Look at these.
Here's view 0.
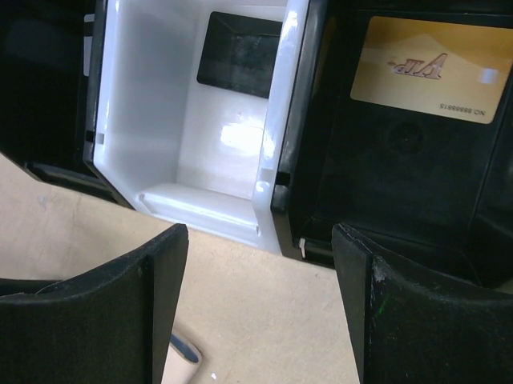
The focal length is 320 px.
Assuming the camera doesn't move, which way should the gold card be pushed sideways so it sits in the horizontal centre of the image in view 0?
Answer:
left
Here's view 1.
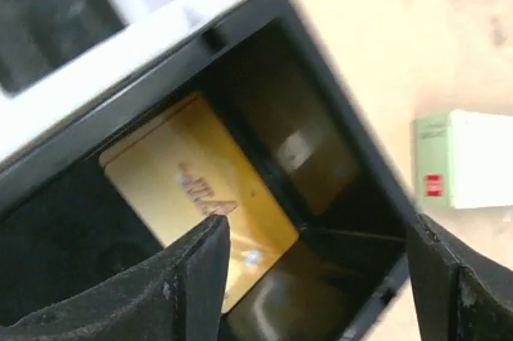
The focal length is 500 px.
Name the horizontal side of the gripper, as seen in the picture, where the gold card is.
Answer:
left
